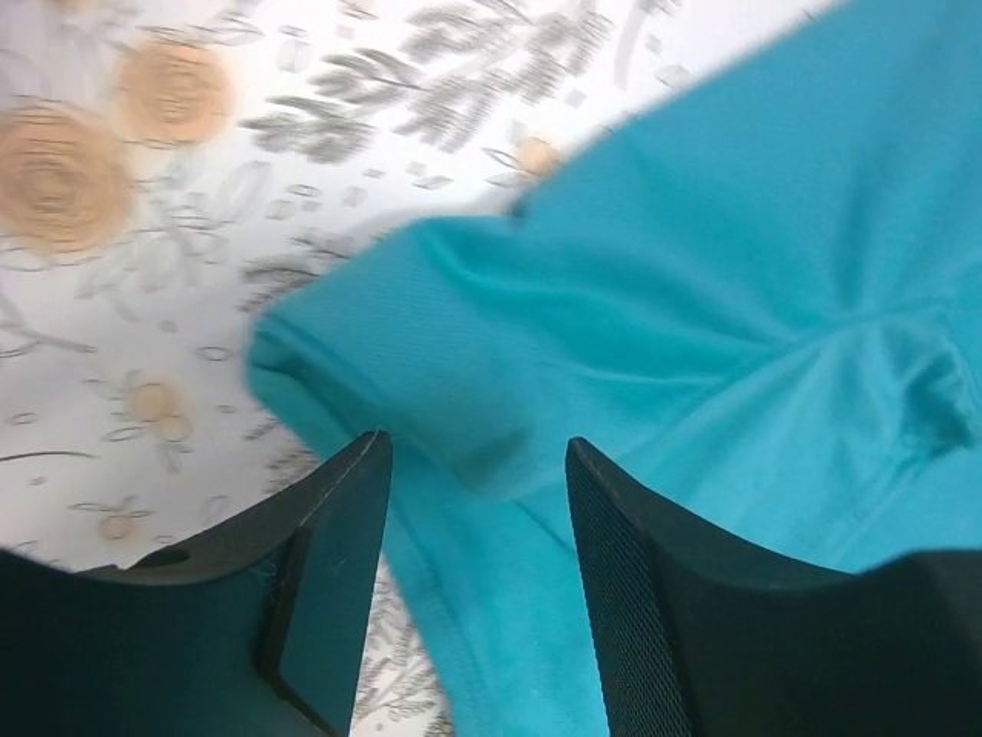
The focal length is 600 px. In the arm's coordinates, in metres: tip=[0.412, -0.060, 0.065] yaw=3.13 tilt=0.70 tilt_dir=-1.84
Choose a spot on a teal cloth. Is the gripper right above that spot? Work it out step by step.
Teal cloth: at (734, 298)
Going straight down, the gripper lands at: (457, 421)
Offset right in the image ≈ 0.096 m
Offset up in the image ≈ 0.032 m
Image right, in the arm's axes = (cos(yaw), sin(yaw)) = (cos(3.13), sin(3.13)) = (-1.000, 0.012)
Image up, in the arm's axes = (-sin(yaw), cos(yaw)) = (-0.012, -1.000)
Move = offset right × image right + offset up × image up = 0.096 × (-1.000, 0.012) + 0.032 × (-0.012, -1.000) = (-0.096, -0.031) m
Target = tip + move = (0.412, -0.060) + (-0.096, -0.031) = (0.316, -0.091) m
Length of the move = √((-0.096)² + (-0.031)²) = 0.101 m
Lined up (within 0.02 m)? 0.101 ≥ 0.02, so no
